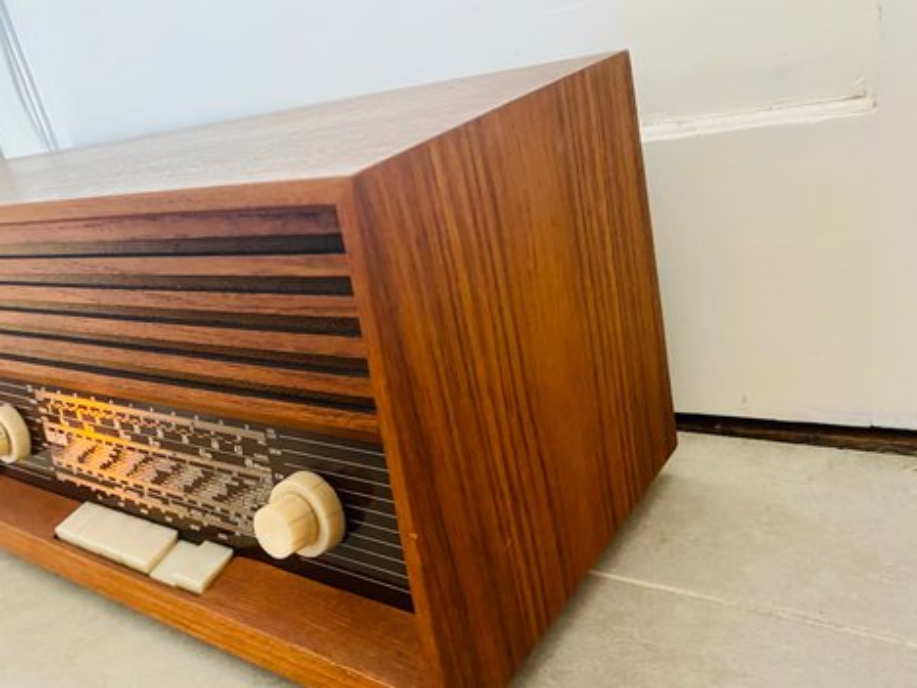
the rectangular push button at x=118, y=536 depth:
56 centimeters.
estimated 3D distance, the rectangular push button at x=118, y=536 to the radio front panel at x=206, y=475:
6 centimeters.
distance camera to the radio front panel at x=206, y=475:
52 centimeters.
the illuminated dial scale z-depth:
55 centimeters.
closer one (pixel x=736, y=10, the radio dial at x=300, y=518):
The radio dial at x=300, y=518.
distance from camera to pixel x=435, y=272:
42 centimeters.
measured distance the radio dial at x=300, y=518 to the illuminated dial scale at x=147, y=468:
11 centimeters.
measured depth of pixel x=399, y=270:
41 centimeters.
